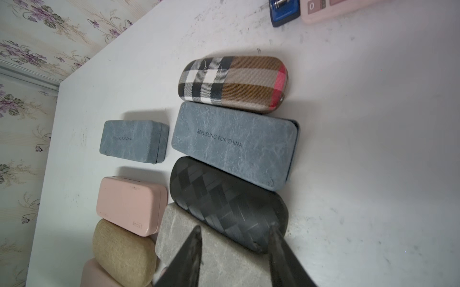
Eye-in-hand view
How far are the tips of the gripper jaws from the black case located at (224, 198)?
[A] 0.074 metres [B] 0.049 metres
A
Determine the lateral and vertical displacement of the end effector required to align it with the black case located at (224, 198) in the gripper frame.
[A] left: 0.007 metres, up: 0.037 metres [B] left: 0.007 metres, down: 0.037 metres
B
